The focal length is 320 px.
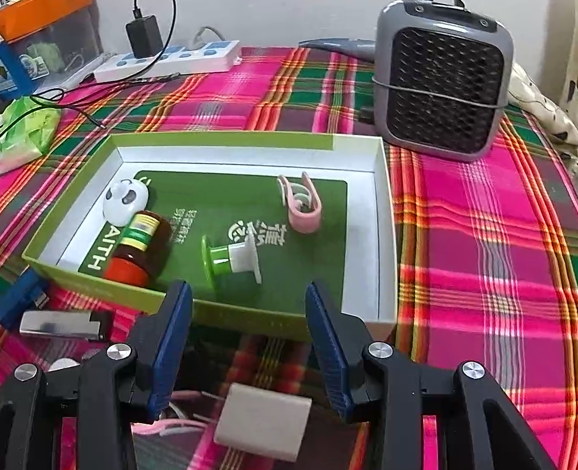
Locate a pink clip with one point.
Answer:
(301, 205)

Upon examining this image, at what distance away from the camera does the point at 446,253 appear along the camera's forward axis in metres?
0.20

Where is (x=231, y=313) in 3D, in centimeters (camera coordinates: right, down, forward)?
(-2.7, 3.9, 15.6)

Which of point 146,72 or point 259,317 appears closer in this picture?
point 259,317

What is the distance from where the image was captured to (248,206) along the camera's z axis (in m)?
0.24

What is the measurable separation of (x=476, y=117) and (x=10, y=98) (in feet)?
2.72

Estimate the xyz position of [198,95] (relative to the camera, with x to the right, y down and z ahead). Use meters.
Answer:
(-0.109, -0.173, 0.363)

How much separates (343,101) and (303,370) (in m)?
0.28

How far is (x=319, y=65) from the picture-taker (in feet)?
1.35

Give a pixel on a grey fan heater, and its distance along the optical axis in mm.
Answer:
(442, 86), 213 mm

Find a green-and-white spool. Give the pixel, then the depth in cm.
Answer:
(230, 259), 17.4 cm

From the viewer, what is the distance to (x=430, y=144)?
0.25m

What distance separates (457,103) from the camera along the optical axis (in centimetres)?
21.6

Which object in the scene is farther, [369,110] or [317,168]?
[369,110]

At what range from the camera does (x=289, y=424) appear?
128mm

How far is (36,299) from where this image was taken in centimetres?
17.7

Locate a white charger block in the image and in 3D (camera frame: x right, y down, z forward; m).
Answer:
(264, 420), at (-0.009, 0.085, 0.130)

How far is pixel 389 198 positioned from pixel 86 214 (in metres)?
0.24

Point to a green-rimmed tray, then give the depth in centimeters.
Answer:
[222, 142], 25.1 centimeters

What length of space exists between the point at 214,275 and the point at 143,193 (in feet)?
0.29

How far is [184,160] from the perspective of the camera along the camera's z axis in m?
0.27

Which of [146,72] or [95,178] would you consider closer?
[95,178]
